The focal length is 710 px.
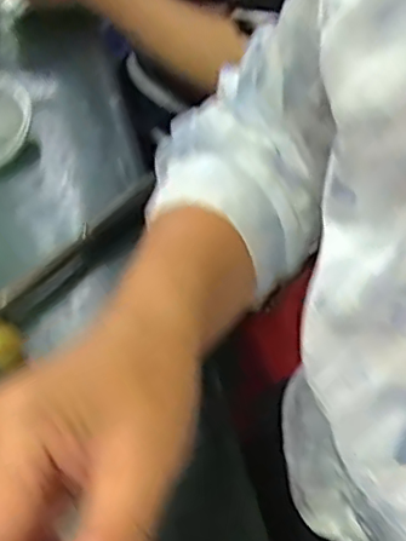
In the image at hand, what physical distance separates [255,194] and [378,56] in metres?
0.126

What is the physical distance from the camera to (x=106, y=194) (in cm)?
55.3

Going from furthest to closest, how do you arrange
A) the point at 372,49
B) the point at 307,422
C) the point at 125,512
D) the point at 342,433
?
the point at 307,422, the point at 342,433, the point at 372,49, the point at 125,512

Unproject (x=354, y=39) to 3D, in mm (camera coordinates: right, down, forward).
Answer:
(50, -76, 246)

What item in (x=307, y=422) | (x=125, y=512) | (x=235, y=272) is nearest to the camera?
(x=125, y=512)

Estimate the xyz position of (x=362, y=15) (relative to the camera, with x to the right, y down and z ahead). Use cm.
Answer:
(5.2, -8.2, 24.1)

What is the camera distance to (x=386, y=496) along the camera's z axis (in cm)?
25.9

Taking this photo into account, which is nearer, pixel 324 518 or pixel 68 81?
pixel 324 518

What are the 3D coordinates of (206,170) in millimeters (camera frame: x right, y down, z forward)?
(2, -50, 369)

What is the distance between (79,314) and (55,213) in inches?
3.86

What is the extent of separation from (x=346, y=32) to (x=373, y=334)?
0.344 ft

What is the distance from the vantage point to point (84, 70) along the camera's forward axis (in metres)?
0.652

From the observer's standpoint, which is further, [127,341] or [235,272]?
[235,272]

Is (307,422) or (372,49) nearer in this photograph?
(372,49)

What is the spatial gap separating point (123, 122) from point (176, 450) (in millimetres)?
408

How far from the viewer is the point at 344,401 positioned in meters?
0.274

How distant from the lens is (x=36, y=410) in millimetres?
221

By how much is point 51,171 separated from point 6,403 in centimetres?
35.2

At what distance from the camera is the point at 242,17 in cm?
64.0

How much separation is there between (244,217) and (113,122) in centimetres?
27.0

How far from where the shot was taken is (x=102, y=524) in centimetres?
21.7

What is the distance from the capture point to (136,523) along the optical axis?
219mm

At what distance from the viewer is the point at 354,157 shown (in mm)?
262
